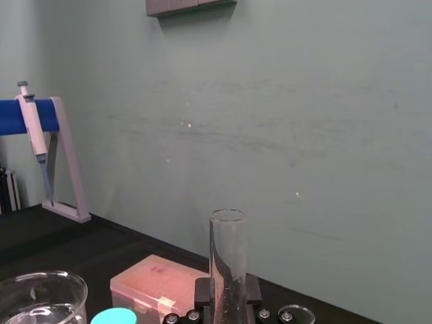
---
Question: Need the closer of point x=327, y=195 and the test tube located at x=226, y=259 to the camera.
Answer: test tube located at x=226, y=259

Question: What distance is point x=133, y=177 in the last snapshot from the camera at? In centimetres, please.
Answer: 108.3

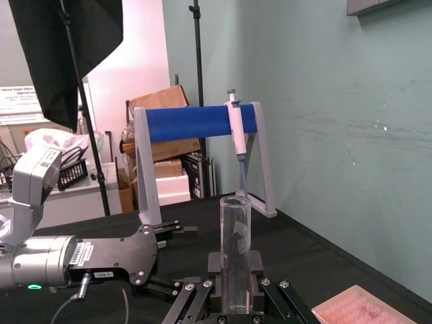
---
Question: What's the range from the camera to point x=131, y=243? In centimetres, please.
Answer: 32.4

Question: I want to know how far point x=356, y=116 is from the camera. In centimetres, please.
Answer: 75.2

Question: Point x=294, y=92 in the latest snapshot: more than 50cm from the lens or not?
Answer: yes

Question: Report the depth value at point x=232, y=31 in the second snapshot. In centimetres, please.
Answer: 131.2

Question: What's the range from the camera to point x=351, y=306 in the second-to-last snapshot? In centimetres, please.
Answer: 72.5

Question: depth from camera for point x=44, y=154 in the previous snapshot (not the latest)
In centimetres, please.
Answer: 63.8

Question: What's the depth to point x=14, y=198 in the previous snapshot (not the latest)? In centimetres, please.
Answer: 157.9

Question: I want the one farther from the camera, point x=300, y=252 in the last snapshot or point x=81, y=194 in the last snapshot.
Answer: point x=81, y=194 in the last snapshot

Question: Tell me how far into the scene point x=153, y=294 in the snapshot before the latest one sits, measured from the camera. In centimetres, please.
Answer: 37.7

